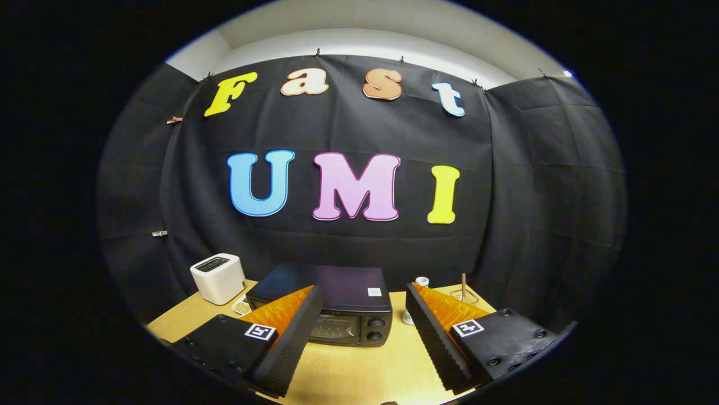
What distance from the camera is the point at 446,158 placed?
2.770ft

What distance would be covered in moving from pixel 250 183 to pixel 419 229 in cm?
83.1

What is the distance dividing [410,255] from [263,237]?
2.321 ft

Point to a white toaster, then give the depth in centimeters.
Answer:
(218, 277), 41.4 centimeters

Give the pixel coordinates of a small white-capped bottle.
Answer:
(422, 281)

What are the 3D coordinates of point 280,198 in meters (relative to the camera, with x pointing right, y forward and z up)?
(-0.369, 0.750, 0.058)

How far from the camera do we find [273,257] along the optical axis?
2.502ft

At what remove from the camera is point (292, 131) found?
73.5 cm

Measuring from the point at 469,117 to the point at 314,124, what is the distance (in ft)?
2.94

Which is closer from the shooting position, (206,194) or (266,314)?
(266,314)

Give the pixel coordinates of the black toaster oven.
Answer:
(342, 306)

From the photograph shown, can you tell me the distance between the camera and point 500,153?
2.735 ft

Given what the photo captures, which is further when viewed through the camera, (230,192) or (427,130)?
(427,130)

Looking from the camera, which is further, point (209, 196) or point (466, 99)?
point (466, 99)

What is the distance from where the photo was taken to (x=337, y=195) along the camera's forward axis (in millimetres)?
786

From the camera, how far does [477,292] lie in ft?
2.91

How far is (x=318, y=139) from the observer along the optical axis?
75.6 centimetres

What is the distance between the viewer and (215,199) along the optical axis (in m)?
0.69

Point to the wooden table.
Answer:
(347,377)

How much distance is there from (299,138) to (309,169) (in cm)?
18.0

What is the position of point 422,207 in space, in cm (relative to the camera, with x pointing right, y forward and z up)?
(27.8, 84.3, 1.4)
